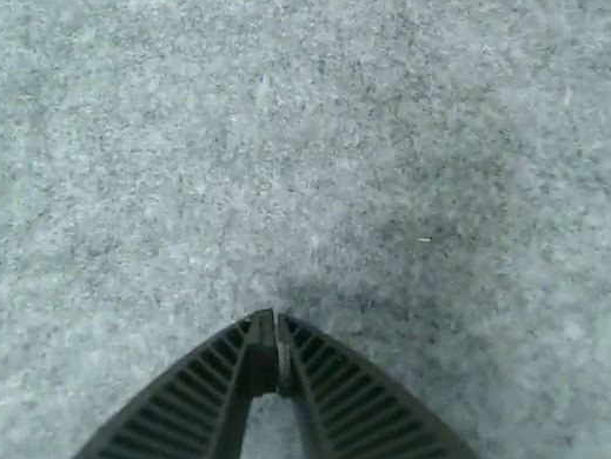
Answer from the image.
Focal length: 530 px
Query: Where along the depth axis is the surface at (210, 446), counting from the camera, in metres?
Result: 0.084 m.
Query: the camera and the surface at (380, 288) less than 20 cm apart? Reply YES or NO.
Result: YES.
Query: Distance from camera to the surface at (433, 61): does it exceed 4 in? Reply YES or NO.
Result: YES.
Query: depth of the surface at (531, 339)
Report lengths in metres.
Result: 0.162 m.
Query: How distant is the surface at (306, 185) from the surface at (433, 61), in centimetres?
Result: 6.8 cm.
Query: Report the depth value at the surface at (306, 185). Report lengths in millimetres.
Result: 176 mm.
